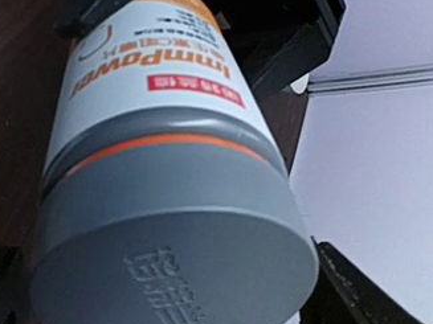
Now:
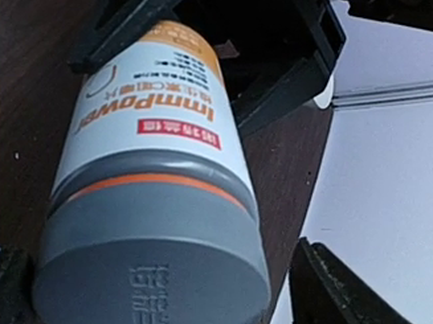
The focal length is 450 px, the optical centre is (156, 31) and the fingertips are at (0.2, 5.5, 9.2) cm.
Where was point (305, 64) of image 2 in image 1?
[309, 30]
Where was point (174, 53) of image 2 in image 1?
[176, 11]
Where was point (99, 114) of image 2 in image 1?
[98, 74]
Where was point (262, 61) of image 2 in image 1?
[262, 29]
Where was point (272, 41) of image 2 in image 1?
[269, 9]
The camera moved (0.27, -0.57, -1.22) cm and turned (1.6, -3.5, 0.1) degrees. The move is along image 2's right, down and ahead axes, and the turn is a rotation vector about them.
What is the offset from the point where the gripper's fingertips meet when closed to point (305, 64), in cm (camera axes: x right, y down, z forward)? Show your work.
In image 1: (309, 30)
Lens distortion: too large to triangulate
Depth by eye: about 17.9 cm
Right of the camera: about 6.2 cm
Down from the camera: about 1.4 cm
Offset = (right, down, depth) - fingertips = (6.2, 1.4, 17.9) - (0.2, 5.5, 9.2) = (6.0, -4.1, 8.7) cm
Between the fingers? no
